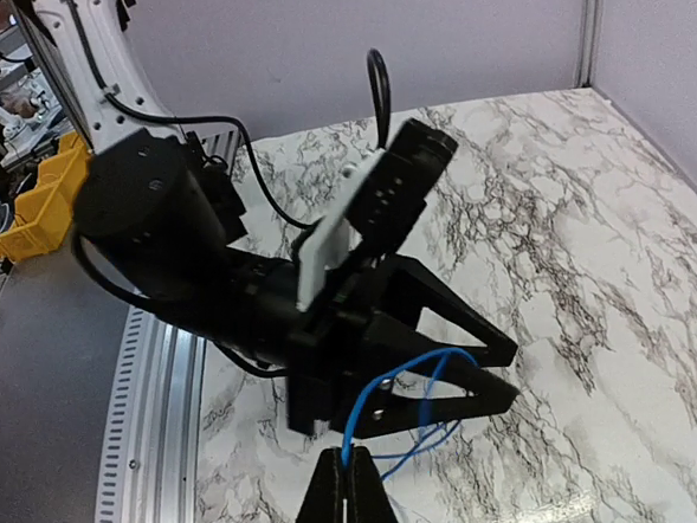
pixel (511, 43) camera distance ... 665 millimetres.
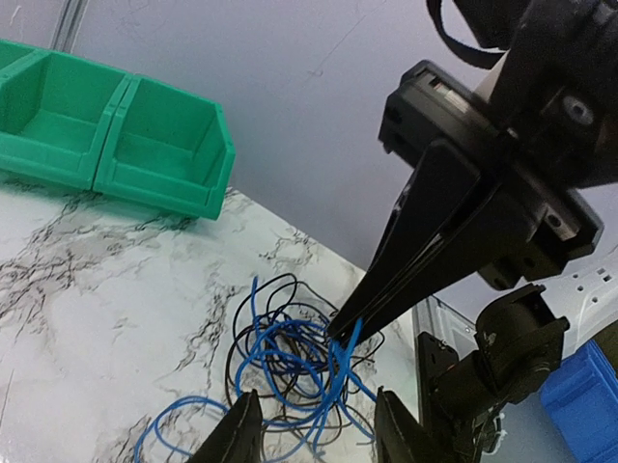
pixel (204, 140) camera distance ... 371 millimetres.
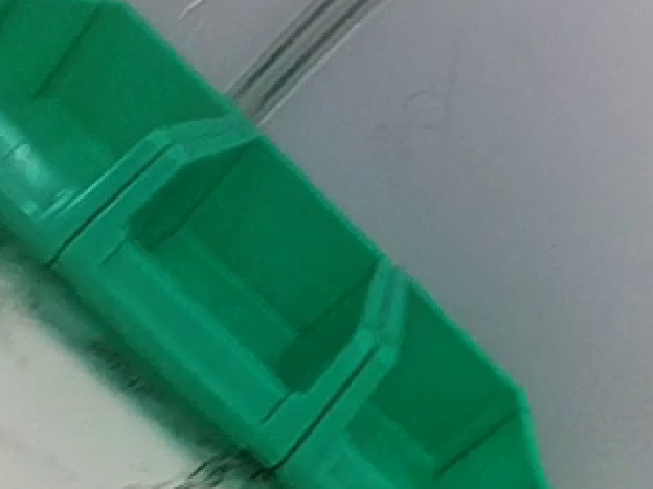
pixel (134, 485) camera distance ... 245 millimetres.
